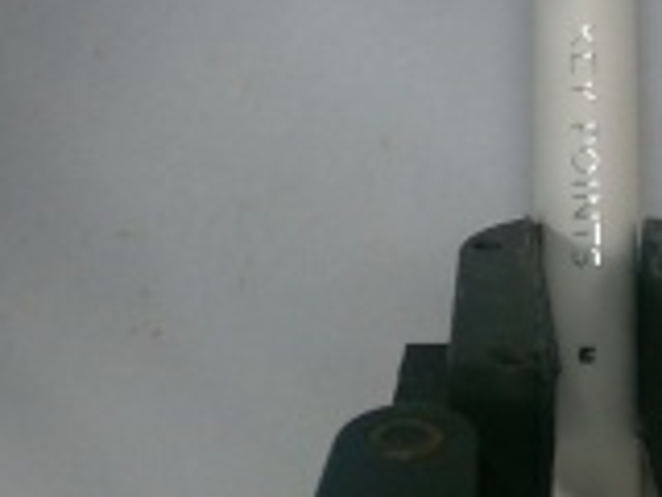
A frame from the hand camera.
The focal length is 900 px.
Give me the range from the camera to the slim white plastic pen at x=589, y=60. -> Around 9.0 cm
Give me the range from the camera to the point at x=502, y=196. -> Around 11.3 cm
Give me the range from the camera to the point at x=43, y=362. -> Around 14.3 cm
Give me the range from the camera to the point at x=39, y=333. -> Around 14.3 cm
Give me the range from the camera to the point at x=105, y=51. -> Around 14.1 cm
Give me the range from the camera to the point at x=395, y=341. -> Around 11.9 cm
